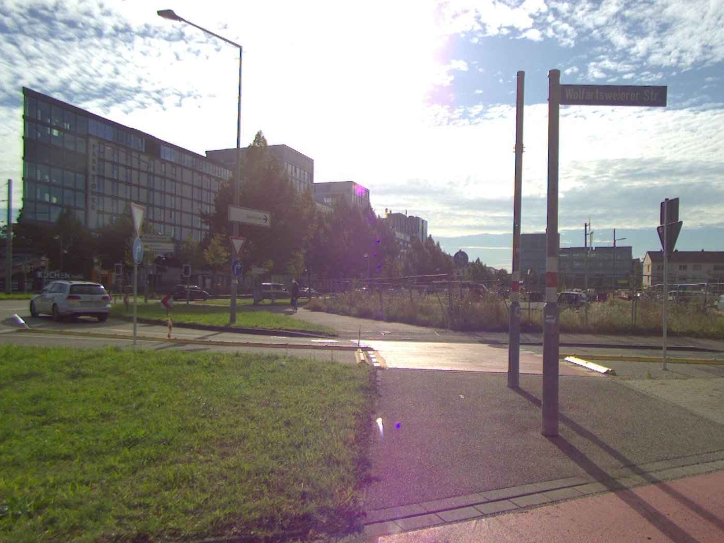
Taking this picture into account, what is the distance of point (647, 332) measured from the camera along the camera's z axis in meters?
15.9

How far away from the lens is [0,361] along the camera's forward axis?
24.8 feet

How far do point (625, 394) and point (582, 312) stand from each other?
35.4ft

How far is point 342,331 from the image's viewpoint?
1614cm

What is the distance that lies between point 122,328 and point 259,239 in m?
28.6

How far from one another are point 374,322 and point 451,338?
5.05 meters

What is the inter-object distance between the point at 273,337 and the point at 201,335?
196cm

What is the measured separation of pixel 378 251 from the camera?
71.7 m

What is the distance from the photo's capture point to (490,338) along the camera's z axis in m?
14.6

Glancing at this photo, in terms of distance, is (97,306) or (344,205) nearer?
(97,306)

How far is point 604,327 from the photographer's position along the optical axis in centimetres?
1676

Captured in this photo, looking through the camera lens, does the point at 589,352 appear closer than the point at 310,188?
Yes

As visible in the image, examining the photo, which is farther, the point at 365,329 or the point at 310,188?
the point at 310,188

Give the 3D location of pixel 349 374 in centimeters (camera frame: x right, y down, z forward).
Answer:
(-18, 147, 752)

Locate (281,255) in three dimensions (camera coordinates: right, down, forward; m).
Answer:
(-7.07, -1.32, 45.30)

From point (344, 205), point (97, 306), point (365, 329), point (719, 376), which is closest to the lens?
point (719, 376)

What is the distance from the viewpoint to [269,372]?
718cm

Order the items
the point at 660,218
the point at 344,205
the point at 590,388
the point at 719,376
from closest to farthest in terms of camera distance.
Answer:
the point at 590,388, the point at 719,376, the point at 660,218, the point at 344,205

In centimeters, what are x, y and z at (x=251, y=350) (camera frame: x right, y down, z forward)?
(-218, 151, 1010)

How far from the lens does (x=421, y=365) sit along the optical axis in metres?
9.14

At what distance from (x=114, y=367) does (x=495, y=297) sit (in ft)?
45.1

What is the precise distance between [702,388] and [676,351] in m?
6.07

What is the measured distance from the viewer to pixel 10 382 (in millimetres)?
6211
